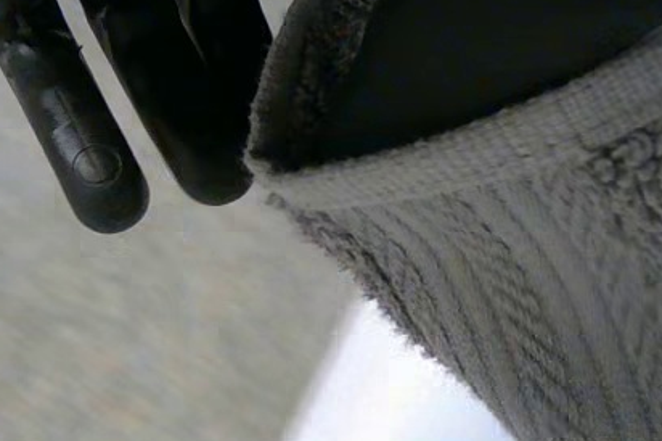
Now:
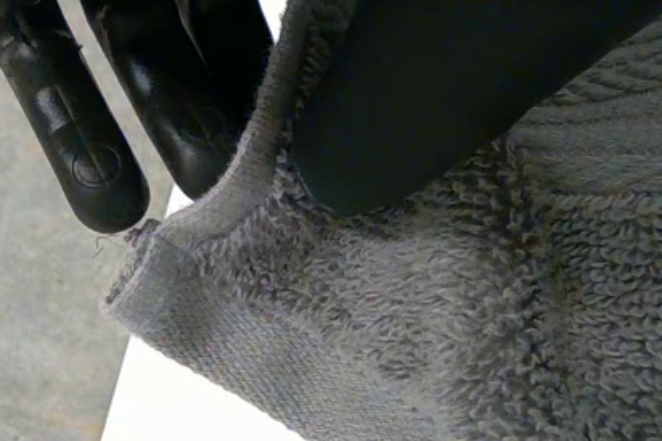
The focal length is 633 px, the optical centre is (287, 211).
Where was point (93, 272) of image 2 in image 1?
out of view
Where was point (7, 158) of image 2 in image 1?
[161, 393]
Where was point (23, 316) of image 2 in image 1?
out of view
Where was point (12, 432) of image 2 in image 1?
out of view
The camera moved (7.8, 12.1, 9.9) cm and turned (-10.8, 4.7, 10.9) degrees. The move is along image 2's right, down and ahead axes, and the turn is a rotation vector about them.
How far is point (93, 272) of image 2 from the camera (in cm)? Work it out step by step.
Match in image 1: out of view, so can't triangulate
Estimated depth ~ 52.2 cm
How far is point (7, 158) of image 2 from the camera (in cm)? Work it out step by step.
Match in image 1: (161, 393)
Lens distortion: small
With the camera's turn undone = (161, 393) rotated by (10.8, -4.7, -10.9) degrees = (137, 296)
Parallax in y = 296 - 158 = 138 px
Pixels from centre = 296 - 211 = 85 px
Depth = (focal length * move down - pixels from centre * move ahead) / parallax = (633 * 12.1 - 85 * 9.9) / 138 = (7659.3 - 841.5) / 138 = 6817.8 / 138 = 49.4 cm
